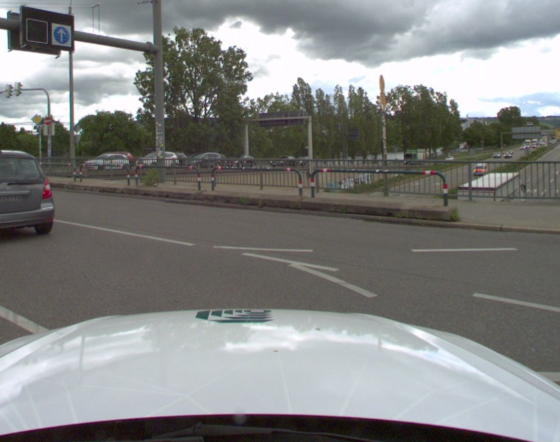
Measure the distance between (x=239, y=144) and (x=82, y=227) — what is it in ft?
214

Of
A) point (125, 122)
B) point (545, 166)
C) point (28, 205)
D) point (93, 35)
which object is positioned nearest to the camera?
point (28, 205)

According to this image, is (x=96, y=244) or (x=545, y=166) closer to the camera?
(x=96, y=244)

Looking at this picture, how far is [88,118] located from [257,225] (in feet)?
155

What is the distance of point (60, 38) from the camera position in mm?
13784

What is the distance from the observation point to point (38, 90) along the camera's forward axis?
29.4 m

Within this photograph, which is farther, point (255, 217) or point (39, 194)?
point (255, 217)

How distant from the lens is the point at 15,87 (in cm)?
3128

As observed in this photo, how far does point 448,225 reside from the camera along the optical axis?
9.32m

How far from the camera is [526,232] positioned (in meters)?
8.54

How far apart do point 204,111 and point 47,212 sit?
55.3 meters

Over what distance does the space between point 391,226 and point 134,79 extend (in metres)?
58.4

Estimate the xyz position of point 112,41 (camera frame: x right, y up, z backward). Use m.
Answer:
(-6.36, 6.61, -15.92)

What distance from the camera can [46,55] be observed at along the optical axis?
14.3m

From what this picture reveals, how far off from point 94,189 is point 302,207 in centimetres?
867

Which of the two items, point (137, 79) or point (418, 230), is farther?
point (137, 79)

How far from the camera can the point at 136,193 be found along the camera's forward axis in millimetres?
14545

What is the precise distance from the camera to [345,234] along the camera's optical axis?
8.43 meters

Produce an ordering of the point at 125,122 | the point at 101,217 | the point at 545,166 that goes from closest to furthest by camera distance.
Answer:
the point at 101,217
the point at 545,166
the point at 125,122

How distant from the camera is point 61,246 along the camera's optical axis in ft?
24.0

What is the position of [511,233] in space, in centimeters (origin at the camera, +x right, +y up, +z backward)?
(382, -13, -847)

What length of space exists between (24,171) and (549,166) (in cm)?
1162

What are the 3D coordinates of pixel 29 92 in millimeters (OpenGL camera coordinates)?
(-18197, 8959, -30290)
